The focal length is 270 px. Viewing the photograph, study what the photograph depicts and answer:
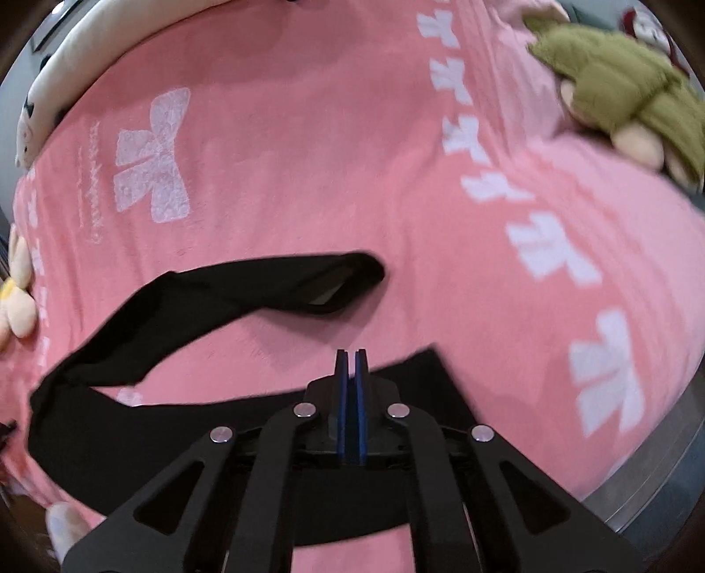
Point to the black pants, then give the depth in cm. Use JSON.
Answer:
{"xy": [161, 433], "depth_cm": 18.6}

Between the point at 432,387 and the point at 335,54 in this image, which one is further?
the point at 335,54

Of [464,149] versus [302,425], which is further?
[464,149]

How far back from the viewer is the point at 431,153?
374mm

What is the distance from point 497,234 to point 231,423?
0.289 m

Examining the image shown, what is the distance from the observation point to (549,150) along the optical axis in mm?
361

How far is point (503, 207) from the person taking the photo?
0.263 metres

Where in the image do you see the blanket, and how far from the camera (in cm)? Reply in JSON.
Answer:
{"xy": [309, 176], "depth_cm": 37.8}

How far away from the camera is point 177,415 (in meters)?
0.196

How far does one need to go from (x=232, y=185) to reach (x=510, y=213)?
390mm

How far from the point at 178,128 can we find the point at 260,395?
0.479m

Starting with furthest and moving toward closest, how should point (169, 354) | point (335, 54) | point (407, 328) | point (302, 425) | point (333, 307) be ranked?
point (335, 54) → point (169, 354) → point (333, 307) → point (407, 328) → point (302, 425)

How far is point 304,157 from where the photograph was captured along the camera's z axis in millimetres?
379

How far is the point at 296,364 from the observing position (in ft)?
0.687

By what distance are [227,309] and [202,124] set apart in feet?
1.144

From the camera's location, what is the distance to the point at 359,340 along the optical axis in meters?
0.211

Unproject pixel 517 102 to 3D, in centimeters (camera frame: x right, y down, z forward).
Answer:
(32.7, -36.0, 36.0)

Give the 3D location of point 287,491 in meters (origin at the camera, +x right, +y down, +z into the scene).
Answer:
(-0.014, 0.047, 0.048)

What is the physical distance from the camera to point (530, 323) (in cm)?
16.9
